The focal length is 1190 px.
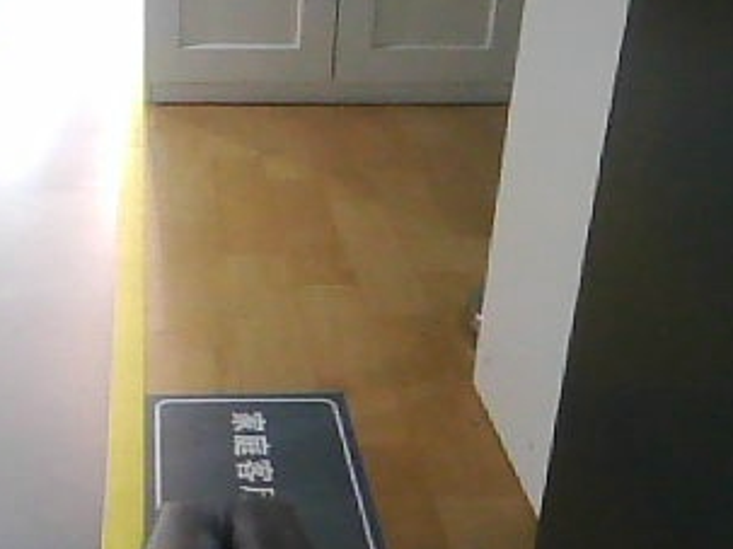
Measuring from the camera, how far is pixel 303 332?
6.553ft

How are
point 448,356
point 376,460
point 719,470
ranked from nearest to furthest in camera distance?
1. point 719,470
2. point 376,460
3. point 448,356

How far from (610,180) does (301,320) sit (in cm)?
88.0

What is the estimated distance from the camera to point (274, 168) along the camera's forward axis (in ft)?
8.616

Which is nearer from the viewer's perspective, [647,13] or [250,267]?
[647,13]

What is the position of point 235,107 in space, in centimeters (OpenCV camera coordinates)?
(-32.9, -42.2, 297.9)

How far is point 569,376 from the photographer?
1.358 metres

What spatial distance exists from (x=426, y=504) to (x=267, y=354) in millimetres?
433

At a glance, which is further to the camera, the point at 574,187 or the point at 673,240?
the point at 574,187

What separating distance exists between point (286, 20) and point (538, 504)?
1.664 meters

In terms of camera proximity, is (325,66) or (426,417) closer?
(426,417)

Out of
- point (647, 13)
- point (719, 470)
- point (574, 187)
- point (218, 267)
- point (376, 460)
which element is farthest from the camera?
point (218, 267)

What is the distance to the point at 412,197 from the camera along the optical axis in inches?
99.14

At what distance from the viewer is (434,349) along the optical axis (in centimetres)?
197.1

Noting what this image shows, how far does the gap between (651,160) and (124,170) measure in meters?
1.647

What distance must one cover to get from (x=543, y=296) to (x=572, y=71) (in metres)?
0.293

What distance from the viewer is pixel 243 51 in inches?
116.18

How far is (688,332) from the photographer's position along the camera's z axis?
1077 mm

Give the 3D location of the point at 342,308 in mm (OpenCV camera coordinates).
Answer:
(-42, 60, 2073)

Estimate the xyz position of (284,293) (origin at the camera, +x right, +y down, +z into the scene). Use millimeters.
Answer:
(-146, 36, 2108)

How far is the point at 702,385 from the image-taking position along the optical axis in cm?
105.1

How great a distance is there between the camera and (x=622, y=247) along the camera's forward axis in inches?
47.64

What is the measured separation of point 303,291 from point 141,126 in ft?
3.014
